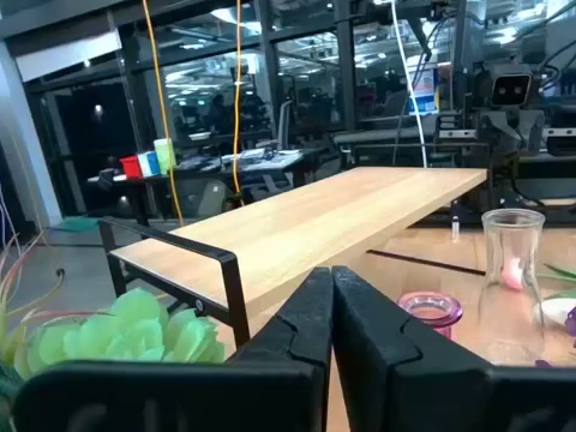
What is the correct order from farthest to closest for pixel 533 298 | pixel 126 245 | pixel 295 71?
pixel 295 71, pixel 126 245, pixel 533 298

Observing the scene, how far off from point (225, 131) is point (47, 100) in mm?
2172

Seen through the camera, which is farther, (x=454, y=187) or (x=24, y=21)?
(x=24, y=21)

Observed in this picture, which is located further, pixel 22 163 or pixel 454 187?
pixel 22 163

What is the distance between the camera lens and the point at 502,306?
0.35 metres

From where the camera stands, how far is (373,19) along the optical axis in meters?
1.14

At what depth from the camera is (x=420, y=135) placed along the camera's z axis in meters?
1.05

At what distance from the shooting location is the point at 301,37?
134.52 inches

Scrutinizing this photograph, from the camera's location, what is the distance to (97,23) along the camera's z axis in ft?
12.31

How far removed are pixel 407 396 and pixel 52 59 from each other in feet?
16.40

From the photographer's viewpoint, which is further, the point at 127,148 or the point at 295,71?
the point at 127,148

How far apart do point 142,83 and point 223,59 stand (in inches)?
36.03

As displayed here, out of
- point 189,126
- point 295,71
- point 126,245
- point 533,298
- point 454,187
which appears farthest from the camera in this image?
point 189,126

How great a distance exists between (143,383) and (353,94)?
1237mm

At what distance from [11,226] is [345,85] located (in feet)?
12.77

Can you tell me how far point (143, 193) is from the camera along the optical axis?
3.00 metres

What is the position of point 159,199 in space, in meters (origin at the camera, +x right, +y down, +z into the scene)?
(-1.076, -0.135, 3.225)

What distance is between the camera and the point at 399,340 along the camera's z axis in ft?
0.21

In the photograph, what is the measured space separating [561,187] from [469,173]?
57.0cm

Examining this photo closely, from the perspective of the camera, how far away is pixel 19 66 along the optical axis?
419.7 cm

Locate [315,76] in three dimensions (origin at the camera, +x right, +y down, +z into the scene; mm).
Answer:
(238, -1237, 3450)

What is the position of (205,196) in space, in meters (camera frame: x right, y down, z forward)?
(-0.709, -0.170, 3.345)

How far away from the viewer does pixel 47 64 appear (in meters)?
4.08
